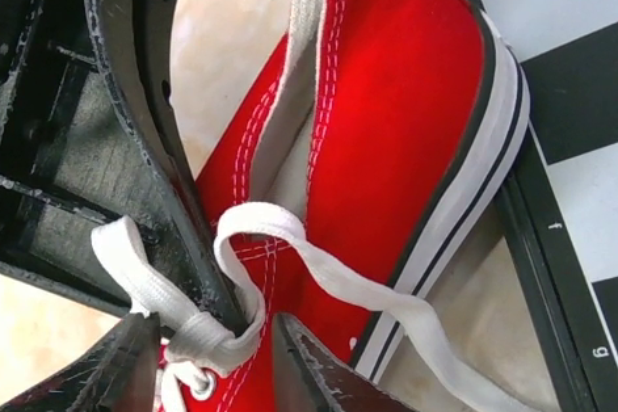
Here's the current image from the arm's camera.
**Question:** From the camera's view, is it false that the shoe at x=365, y=151 is to the left of the gripper?
**Answer:** yes

**Question:** Is the white shoelace at x=206, y=350 the wrong answer to 'which is more to the right in this image, the white shoelace at x=206, y=350 or the shoe at x=365, y=151?'
**Answer:** yes

